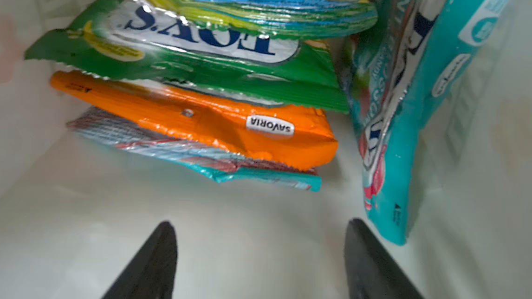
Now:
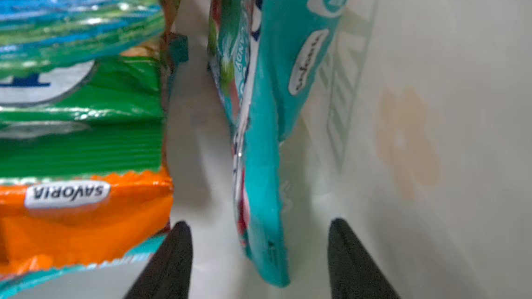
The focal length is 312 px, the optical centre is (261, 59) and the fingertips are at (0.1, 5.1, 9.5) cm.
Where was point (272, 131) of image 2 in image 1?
[416, 119]
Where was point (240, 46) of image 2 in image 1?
[379, 61]
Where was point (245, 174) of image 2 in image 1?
[386, 149]
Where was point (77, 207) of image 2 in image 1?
[276, 135]
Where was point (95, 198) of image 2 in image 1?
[286, 133]
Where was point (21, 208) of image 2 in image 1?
[244, 126]
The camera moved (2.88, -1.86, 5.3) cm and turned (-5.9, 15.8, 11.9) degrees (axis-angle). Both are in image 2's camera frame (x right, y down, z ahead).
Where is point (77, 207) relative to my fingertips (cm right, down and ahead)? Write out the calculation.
Match in image 1: (276, 135)
Lens distortion: small
With the camera's turn undone = (276, 135) rotated by (5.9, -15.8, -11.9) degrees = (202, 107)
Parallax in x = 202 − 77 = 125 px
Pixels from centre = 202 − 261 = -59 px
Depth = (focal length × move right − pixels from centre × move ahead) / parallax = (312 × 2.88 − (-59) × 5.3) / 125 = (898.56 − (-312.7)) / 125 = 1211.26 / 125 = 9.7 cm
Right of the camera ≈ -5.7 cm
Down from the camera ≈ 4.3 cm
From the fingertips = (right, down, depth) − fingertips = (-5.7, 4.3, 9.7) − (0.1, 5.1, 9.5) = (-5.8, -0.8, 0.2) cm
Is that point where the fingertips would close? no
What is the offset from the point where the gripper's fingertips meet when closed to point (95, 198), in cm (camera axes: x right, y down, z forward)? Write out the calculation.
Match in image 1: (286, 133)
Lens distortion: small
With the camera's turn undone = (286, 133) rotated by (5.9, -15.8, -11.9) degrees = (211, 103)
Parallax in x = 211 − 95 = 116 px
Pixels from centre = 211 − 261 = -50 px
Depth = (focal length × move right − pixels from centre × move ahead) / parallax = (312 × 2.88 − (-50) × 5.3) / 116 = (898.56 − (-265)) / 116 = 1163.56 / 116 = 10.0 cm
Right of the camera ≈ -5.3 cm
Down from the camera ≈ 4.2 cm
From the fingertips = (right, down, depth) − fingertips = (-5.3, 4.2, 10.0) − (0.1, 5.1, 9.5) = (-5.4, -0.9, 0.5) cm
Is that point where the fingertips would close? no
